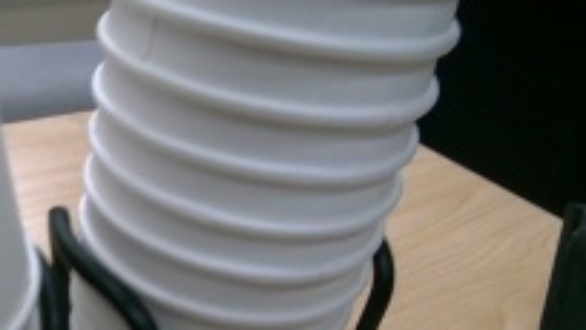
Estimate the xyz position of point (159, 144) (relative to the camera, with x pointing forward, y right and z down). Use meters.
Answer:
(0.138, -0.030, -0.005)

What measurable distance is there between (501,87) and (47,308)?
1163mm

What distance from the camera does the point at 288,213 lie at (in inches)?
5.64

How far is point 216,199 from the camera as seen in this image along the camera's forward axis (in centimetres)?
14.0

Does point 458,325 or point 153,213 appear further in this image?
point 458,325

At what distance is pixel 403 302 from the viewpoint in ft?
1.276

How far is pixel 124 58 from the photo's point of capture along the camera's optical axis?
138 mm

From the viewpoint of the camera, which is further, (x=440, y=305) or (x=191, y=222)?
(x=440, y=305)

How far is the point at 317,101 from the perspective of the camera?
13.3 cm

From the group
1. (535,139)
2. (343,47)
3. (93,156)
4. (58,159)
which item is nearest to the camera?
(343,47)

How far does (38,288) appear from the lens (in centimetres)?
13.6

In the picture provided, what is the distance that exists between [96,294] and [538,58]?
1.115m

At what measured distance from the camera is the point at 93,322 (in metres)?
0.169

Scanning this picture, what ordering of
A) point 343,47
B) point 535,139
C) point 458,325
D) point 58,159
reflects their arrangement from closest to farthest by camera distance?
point 343,47, point 458,325, point 58,159, point 535,139

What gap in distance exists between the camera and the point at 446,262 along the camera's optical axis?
0.440 meters

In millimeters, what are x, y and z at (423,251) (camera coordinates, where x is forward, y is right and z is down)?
(447, 87, 59)

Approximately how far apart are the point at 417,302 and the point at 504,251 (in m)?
0.107

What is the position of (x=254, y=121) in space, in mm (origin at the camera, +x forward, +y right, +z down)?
(133, -9, -9)

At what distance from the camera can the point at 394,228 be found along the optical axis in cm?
46.5

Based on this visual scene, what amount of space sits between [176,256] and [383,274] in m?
0.078

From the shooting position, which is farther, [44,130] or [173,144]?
[44,130]

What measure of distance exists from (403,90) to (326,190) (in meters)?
0.027

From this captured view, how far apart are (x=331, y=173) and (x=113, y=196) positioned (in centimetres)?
5.5
